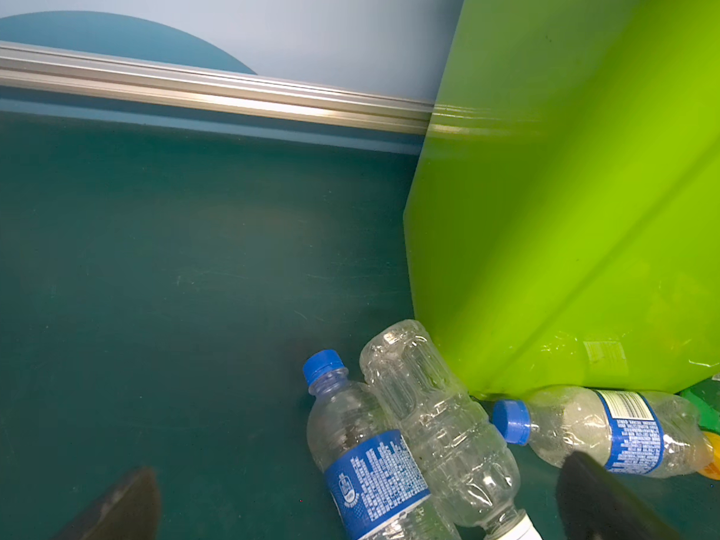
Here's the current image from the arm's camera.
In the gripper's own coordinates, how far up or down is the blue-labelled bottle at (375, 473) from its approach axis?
You'd move 0.131 meters down.

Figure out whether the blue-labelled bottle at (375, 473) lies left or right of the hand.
Hmm, right.

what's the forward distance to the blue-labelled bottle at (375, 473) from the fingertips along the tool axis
I'd say 0.092 meters.

